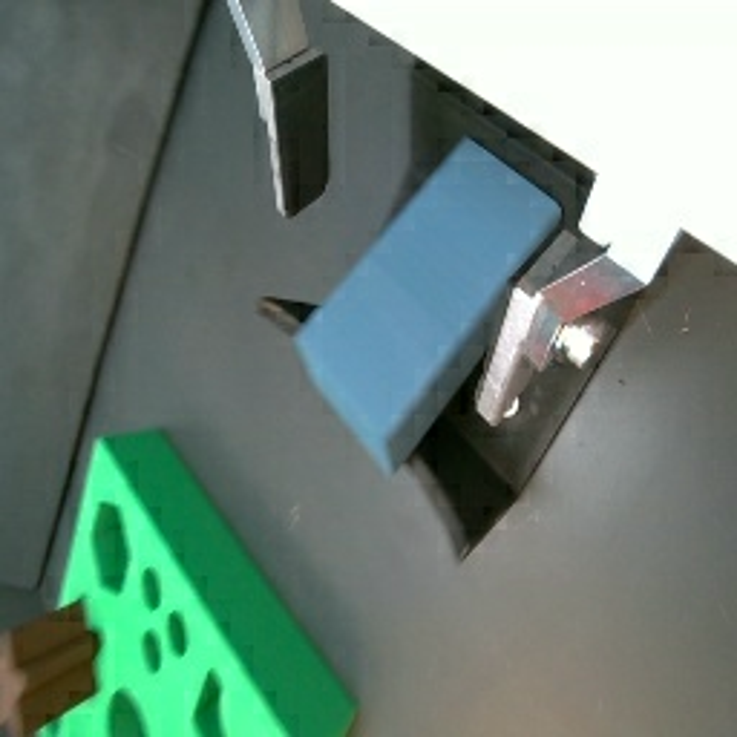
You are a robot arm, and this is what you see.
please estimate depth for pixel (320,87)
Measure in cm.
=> 14.3 centimeters
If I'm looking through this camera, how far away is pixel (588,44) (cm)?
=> 6.1 centimeters
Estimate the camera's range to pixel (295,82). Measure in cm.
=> 13.5 centimeters
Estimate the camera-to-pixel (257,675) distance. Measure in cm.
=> 25.3 centimeters
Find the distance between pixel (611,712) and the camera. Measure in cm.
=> 19.6 centimeters
